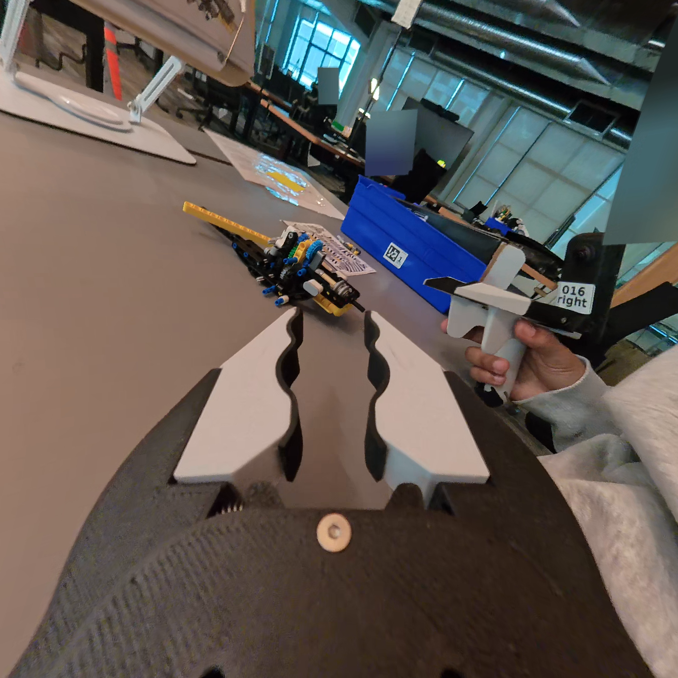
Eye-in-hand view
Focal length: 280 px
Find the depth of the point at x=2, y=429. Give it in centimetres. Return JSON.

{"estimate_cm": 11.6}

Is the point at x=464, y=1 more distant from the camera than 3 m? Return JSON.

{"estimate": true}

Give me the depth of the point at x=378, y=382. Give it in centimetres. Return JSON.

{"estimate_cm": 10.7}

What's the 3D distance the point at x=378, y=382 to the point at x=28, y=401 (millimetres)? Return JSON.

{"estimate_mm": 155}

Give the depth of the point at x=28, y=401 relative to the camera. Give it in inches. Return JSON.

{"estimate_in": 5.0}

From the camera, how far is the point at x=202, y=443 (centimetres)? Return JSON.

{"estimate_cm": 7.0}

